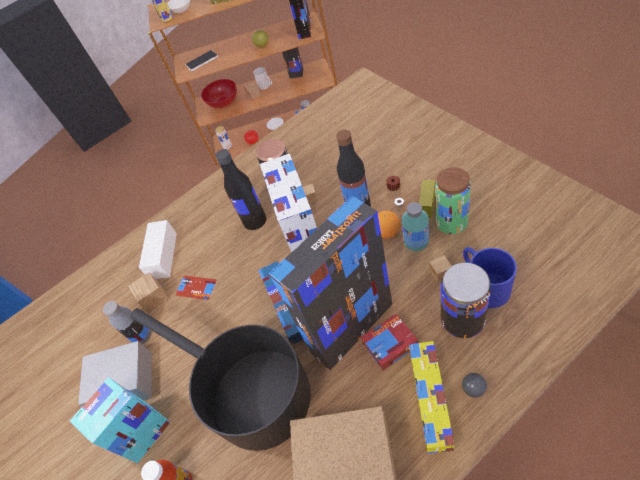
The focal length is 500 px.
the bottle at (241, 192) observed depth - 1.11 m
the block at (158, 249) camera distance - 1.16 m
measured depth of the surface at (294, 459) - 0.80 m
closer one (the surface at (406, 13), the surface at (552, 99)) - The surface at (552, 99)
